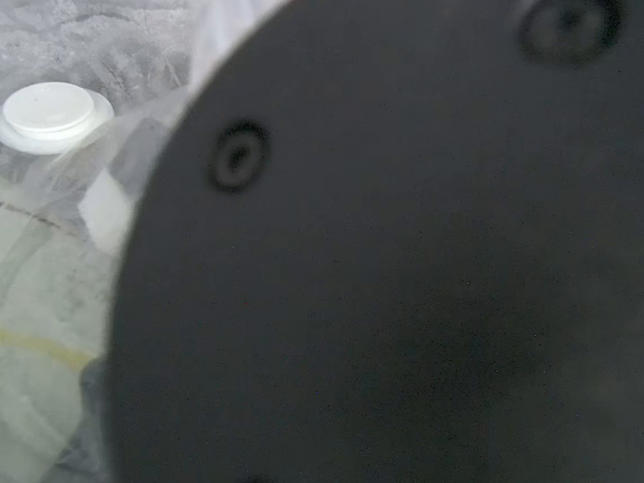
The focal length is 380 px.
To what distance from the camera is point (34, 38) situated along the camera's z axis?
10.48 inches

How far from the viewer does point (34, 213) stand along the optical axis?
0.226 meters

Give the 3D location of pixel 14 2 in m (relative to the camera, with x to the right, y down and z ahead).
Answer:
(-0.188, -0.138, 0.273)

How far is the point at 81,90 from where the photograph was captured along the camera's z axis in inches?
10.16

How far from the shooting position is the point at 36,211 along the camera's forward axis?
0.744 feet

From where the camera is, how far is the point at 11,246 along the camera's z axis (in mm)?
218

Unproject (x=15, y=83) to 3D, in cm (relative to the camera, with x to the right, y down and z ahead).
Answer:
(-17.5, -8.4, 25.2)

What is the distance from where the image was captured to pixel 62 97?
254 millimetres

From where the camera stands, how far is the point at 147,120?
0.845ft

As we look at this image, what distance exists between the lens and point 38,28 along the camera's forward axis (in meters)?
0.269

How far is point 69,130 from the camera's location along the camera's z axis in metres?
0.247

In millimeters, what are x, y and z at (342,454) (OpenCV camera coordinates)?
(2, 18, 34)
